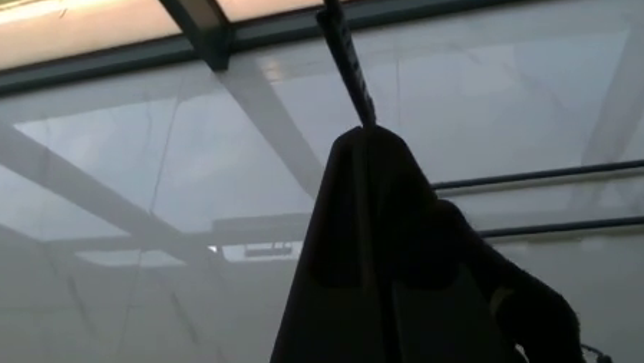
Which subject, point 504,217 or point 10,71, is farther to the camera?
point 10,71

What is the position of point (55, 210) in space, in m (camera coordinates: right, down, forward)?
(-0.691, 0.073, 1.220)

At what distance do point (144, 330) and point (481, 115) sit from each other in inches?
34.92

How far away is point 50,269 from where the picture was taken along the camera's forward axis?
1.16 meters

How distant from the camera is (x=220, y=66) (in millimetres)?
1238

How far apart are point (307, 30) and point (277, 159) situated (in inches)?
14.68

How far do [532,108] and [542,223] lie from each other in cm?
25.8

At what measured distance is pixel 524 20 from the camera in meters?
1.09

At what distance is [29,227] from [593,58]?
4.691 feet

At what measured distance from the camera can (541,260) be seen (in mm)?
912

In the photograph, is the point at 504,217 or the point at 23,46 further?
the point at 23,46

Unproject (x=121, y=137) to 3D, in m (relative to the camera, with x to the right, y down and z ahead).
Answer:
(-0.539, -0.121, 1.257)

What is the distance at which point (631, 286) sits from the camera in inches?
33.67

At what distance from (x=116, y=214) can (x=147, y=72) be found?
422 mm

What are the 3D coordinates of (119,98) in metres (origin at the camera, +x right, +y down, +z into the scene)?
(-0.570, -0.237, 1.312)

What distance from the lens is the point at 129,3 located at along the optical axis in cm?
121.8

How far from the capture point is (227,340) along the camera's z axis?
1005 mm

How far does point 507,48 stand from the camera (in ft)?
3.54

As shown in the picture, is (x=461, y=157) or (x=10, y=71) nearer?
(x=461, y=157)

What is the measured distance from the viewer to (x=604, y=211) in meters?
0.91

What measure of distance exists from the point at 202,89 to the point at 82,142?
371mm
